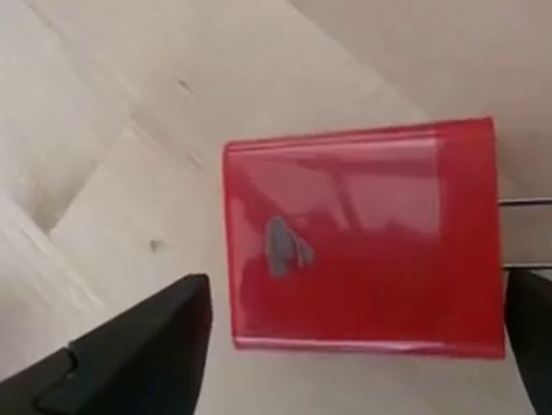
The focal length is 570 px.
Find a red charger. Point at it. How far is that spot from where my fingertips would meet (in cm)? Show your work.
Where the fingertips would meet: pixel (367, 300), depth ≈ 10.9 cm
Red charger: pixel (357, 237), depth ≈ 10.8 cm
Forward = object depth - fingertip depth = 10.8 - 10.9 = -0.1 cm
Right of the fingertips ≈ -0.2 cm
Down from the fingertips ≈ -1.2 cm
Total distance = √(forward² + right² + down²) = √((-0.1)² + (-0.2)² + (-1.2)²) = 1.2 cm
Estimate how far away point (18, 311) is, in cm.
16.8
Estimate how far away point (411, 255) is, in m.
0.10
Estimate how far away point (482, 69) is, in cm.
12.7
